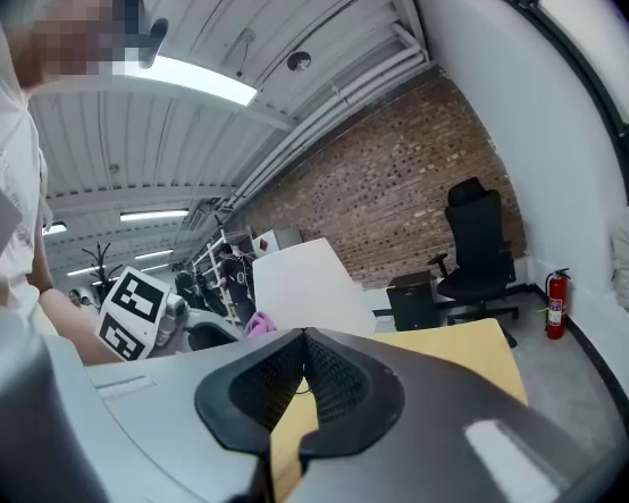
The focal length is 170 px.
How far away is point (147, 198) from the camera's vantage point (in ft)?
6.34

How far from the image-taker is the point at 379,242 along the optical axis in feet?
6.51

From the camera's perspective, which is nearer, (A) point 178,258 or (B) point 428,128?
(B) point 428,128

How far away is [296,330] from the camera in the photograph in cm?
10.2

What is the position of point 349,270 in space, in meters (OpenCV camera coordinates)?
(0.469, 0.262, 2.306)

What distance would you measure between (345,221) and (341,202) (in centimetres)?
25.9

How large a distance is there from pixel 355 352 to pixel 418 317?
1801 millimetres

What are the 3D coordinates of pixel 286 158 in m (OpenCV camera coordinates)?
(-0.400, -1.371, 2.306)

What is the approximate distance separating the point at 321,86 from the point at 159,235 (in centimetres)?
477.0

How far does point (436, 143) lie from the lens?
1.38 meters

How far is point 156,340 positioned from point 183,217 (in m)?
4.33

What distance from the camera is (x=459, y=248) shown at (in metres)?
1.28

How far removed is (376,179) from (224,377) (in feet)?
7.00

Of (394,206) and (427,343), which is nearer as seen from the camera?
(427,343)

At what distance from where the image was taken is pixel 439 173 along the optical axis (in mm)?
1444

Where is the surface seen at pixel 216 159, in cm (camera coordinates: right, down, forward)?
(-151.8, -142.9, 222.4)

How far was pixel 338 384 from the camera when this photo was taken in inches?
2.89

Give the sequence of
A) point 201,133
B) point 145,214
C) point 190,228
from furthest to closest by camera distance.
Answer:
1. point 190,228
2. point 145,214
3. point 201,133

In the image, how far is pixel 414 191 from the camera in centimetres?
163.6

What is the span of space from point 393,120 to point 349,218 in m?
1.28

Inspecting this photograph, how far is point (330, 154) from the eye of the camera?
2.09m

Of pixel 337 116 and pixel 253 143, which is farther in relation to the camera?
pixel 253 143

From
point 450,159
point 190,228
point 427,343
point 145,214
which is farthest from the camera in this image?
point 190,228
